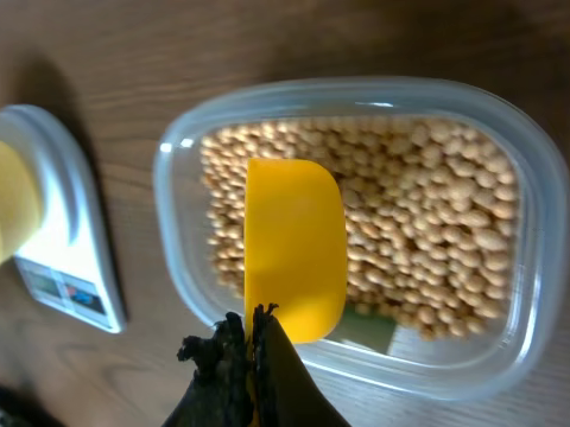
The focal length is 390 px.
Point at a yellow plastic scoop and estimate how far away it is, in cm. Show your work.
Position in the image: (295, 231)
Edges: (295, 160), (295, 342)
Apparent size = 342 - 160 = 182 px
True size ~ 5.8 cm
Depth = focal length * true size / apparent size = 390 * 5.8 / 182 = 12.4 cm
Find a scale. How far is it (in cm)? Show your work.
Position in the image: (63, 260)
Edges: (20, 106), (83, 320)
Apparent size = sqrt((83 - 20)**2 + (320 - 106)**2) = 223 px
True size ~ 21.9 cm
Depth = focal length * true size / apparent size = 390 * 21.9 / 223 = 38.3 cm
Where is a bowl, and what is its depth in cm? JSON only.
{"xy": [456, 369], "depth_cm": 14.1}
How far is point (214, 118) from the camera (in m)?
0.17
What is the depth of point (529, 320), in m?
0.12
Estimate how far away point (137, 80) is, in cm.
27.6
